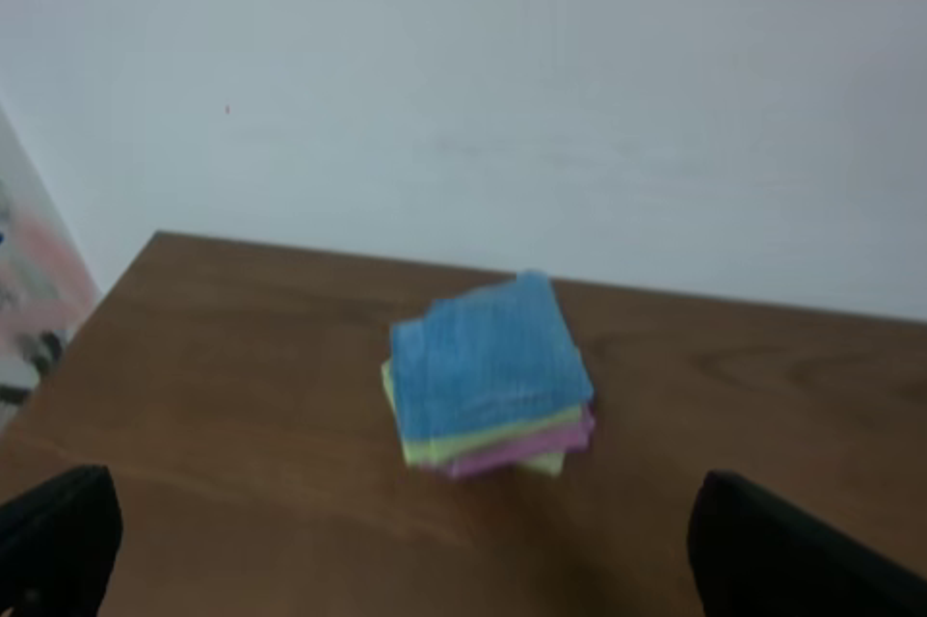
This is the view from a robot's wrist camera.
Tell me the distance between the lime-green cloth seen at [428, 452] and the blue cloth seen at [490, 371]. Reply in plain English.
Close to 8.9cm.
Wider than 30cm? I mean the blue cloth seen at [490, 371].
no
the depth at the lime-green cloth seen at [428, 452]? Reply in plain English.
Somewhere near 54.3cm.
